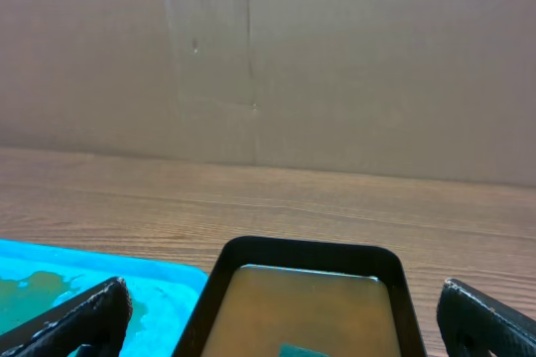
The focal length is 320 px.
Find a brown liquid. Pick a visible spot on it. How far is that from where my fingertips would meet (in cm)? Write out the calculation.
Where the fingertips would meet: pixel (281, 295), depth ≈ 9.5 cm
Brown liquid: pixel (319, 311), depth ≈ 31.6 cm
Ahead = object depth − fingertip depth = 31.6 − 9.5 = 22.1 cm
Right of the fingertips ≈ 3.7 cm
Down from the fingertips ≈ 9.8 cm
Straight-line distance = √(ahead² + right² + down²) = √(22.1² + 3.7² + 9.8²) = 24.5 cm
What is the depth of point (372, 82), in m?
0.550
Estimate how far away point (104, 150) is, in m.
0.719
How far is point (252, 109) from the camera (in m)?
0.611
